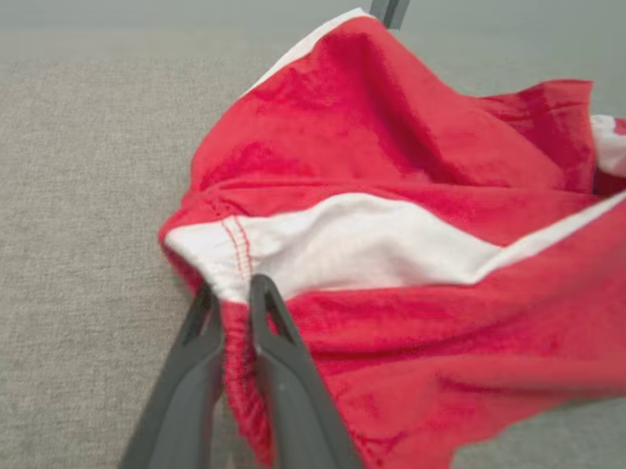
### How far off is the white panel located at (342, 244) from whoever took this picture? In m, please. Round it. Leave out the unit.
0.15

### depth check: the spot at (343, 327) vs the spot at (426, 149), which is farther
spot at (426, 149)

### Calculate the distance from the white panel located at (342, 244) to the spot at (530, 239). In m, please. Round it. Leave out the unit.
0.08

### I'd like to know the distance between the spot at (2, 402) and the spot at (343, 327). In m, please. Round it. Leave out the unit.
0.12

### Camera-to-spot at (462, 436) range? In m, please. Round it. Leave out the unit.
0.14

### Distance of the spot at (612, 429) from camera < 0.09 m?
no

